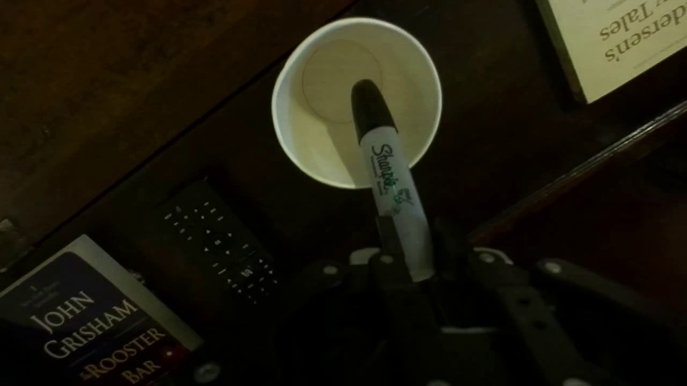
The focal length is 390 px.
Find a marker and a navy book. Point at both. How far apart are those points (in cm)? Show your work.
Marker: at (397, 199), depth ≈ 18.1 cm
Navy book: at (92, 333), depth ≈ 34.5 cm
Difference across the image ≈ 27.3 cm
Depth difference = 34.5 - 18.1 = 16.4 cm
Distance = √(difference across the image² + depth difference²) = √(27.3² + 16.4²) = 31.8 cm
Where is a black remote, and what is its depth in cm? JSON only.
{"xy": [196, 217], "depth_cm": 31.1}
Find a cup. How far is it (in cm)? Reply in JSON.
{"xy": [358, 49], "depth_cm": 27.5}
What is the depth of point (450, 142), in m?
0.337
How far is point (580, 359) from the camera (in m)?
0.075
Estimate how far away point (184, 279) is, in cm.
36.8
